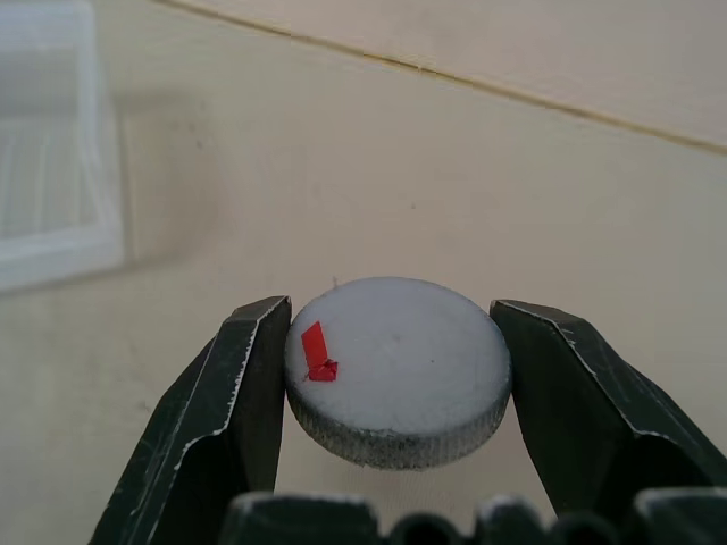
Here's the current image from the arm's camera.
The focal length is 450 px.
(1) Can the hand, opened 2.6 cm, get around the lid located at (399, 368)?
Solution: no
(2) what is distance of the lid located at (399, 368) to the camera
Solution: approximately 83 mm
